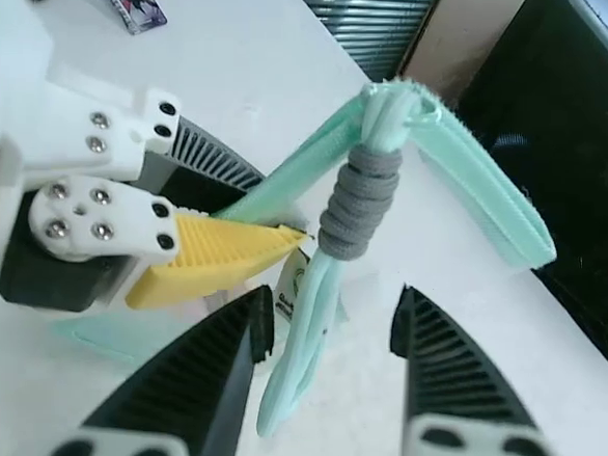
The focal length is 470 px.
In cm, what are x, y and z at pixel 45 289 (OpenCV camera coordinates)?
(-6.6, 1.6, 12.1)

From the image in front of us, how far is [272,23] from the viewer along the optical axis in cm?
55.1

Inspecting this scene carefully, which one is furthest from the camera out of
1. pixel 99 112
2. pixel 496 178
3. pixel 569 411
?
pixel 569 411

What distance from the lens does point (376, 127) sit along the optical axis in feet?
0.396

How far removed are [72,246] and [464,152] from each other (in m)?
0.111

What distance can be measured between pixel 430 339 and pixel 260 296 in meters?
0.048

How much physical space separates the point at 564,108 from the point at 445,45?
578 millimetres

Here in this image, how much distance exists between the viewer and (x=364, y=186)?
125mm

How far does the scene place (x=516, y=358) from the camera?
409 millimetres

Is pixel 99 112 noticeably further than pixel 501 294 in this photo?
No

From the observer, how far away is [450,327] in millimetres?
111

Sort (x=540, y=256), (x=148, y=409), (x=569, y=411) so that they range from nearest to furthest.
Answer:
(x=148, y=409) < (x=540, y=256) < (x=569, y=411)

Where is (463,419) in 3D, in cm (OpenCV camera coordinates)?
(2.8, 3.3, 8.2)

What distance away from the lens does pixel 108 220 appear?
11.5cm

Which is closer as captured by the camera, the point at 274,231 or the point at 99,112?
the point at 99,112

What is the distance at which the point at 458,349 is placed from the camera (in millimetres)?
104

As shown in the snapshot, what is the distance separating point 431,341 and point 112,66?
0.408 meters

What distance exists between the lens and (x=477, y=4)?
1027 mm

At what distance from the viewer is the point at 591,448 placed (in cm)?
38.6

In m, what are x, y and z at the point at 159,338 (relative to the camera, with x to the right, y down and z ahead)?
(-0.094, 0.071, 0.307)

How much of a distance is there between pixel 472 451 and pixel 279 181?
0.313 ft
